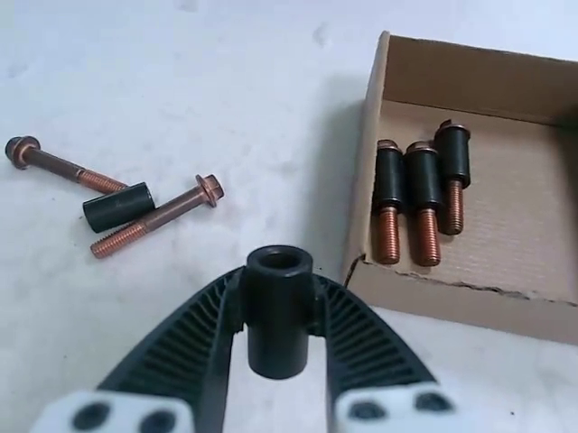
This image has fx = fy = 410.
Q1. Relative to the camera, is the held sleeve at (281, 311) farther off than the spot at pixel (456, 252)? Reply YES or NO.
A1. NO.

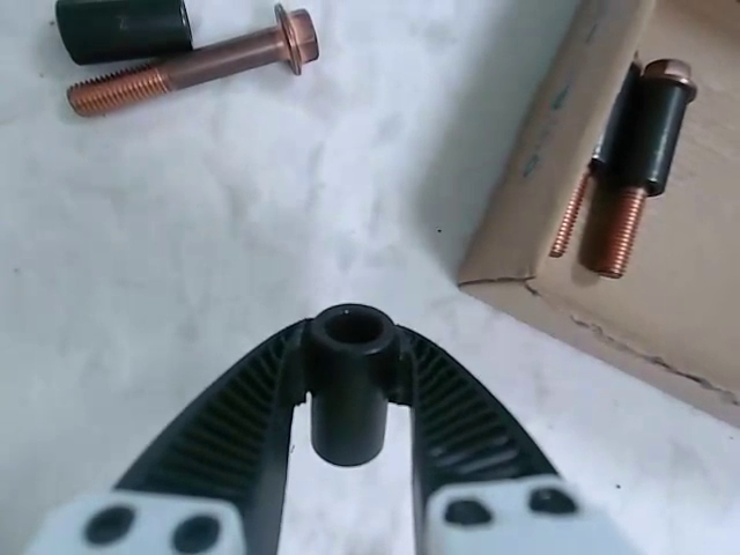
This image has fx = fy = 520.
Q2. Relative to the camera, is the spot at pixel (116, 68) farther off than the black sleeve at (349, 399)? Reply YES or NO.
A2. YES.

